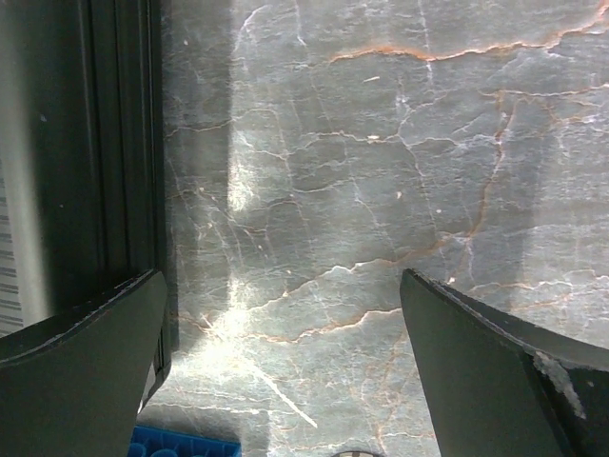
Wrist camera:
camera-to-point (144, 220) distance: 14.4 centimetres.
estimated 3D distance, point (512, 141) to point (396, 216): 4.4 centimetres.
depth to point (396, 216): 15.0 centimetres.
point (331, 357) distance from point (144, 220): 9.2 centimetres.
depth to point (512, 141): 13.7 centimetres.
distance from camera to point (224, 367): 18.1 centimetres.
